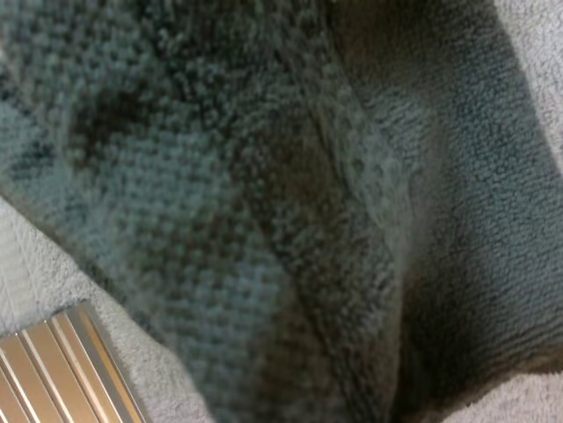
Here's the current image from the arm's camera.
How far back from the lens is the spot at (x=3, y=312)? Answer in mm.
260 mm.
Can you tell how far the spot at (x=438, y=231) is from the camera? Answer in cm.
20.4 cm.
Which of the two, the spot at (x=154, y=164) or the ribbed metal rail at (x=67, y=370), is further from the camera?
The ribbed metal rail at (x=67, y=370).
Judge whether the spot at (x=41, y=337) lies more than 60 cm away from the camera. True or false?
False.
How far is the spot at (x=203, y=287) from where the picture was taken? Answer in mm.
104 mm.
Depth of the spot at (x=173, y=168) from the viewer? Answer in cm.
10.5 cm.
